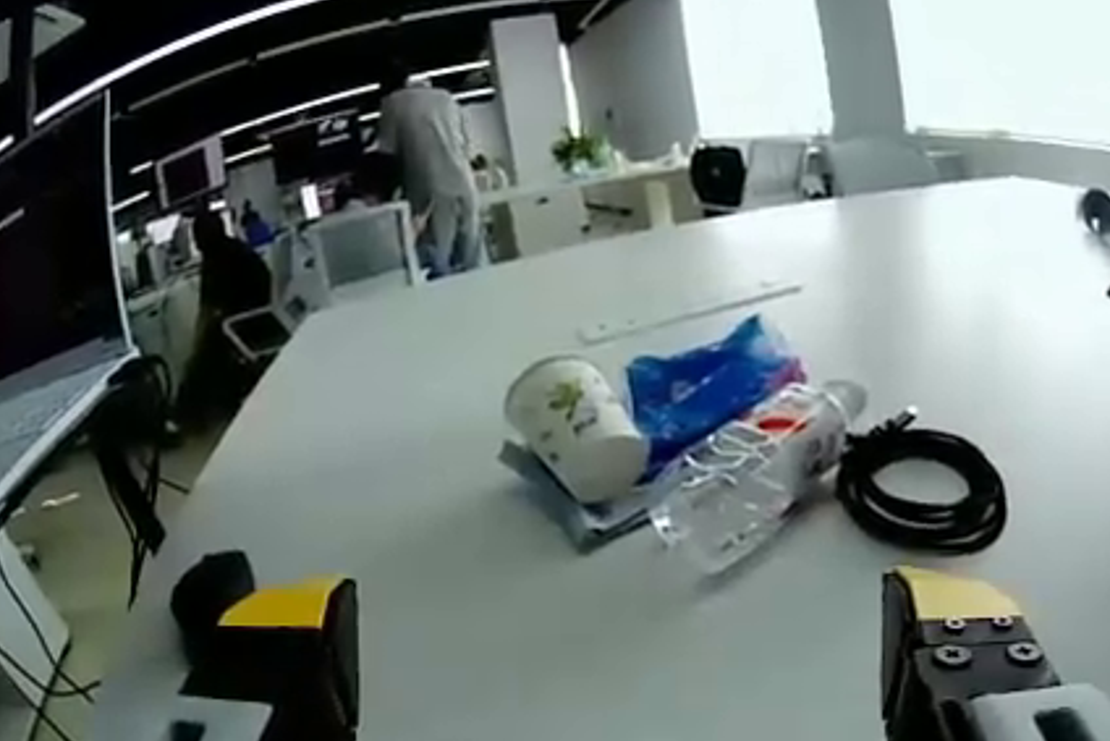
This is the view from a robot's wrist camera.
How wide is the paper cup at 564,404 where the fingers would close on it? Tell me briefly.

It's about 59mm across.

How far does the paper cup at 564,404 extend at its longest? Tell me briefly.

I'd put the paper cup at 564,404 at 100mm.

